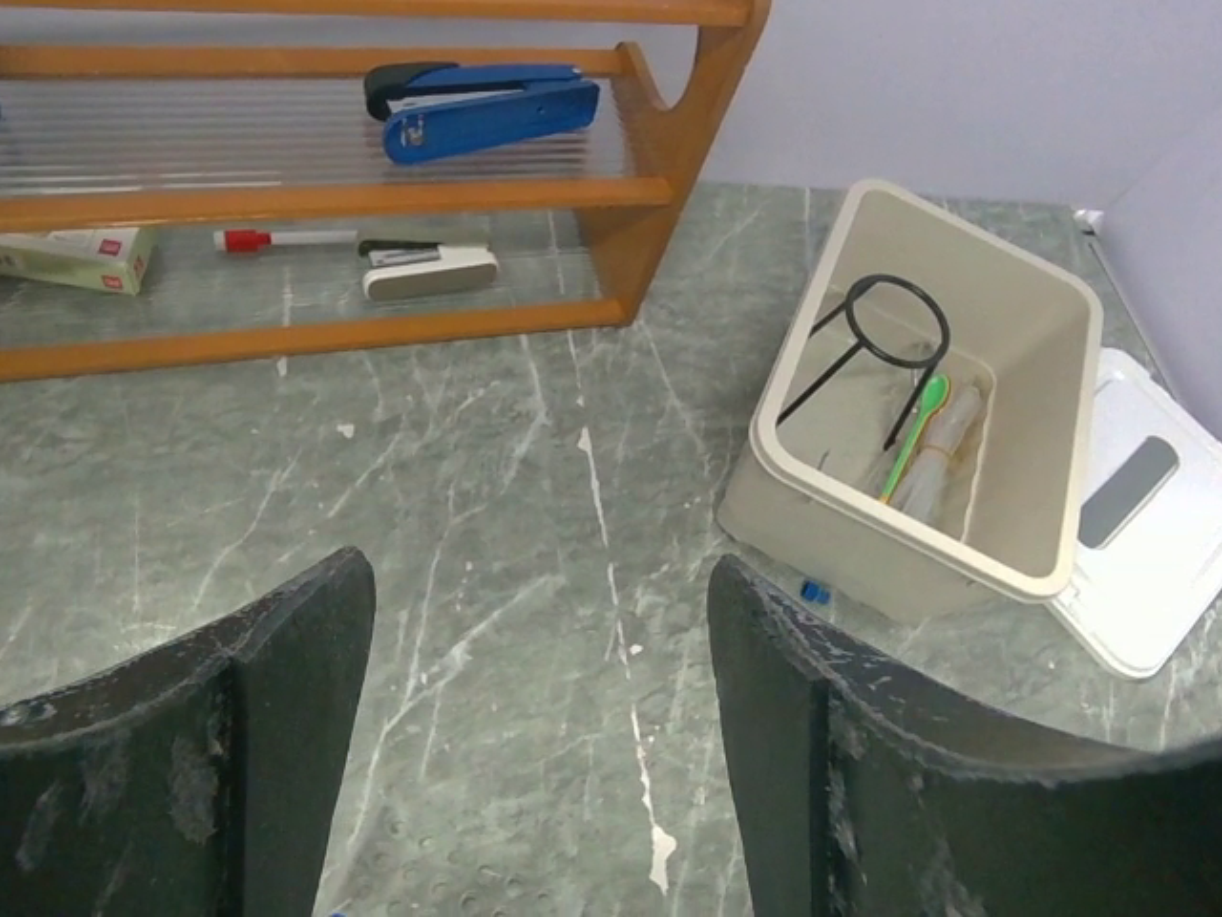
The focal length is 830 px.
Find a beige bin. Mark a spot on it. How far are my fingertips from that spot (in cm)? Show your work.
Where the fingertips would meet: pixel (540, 560), depth ≈ 14.9 cm
Beige bin: pixel (1045, 371), depth ≈ 63.6 cm
Ahead = object depth - fingertip depth = 63.6 - 14.9 = 48.7 cm
Right of the fingertips ≈ 37.2 cm
Down from the fingertips ≈ -8.9 cm
Total distance = √(ahead² + right² + down²) = √(48.7² + 37.2² + (-8.9)²) = 61.9 cm
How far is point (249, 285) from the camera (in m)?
0.637
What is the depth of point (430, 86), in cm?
53.0
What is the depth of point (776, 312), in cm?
74.3
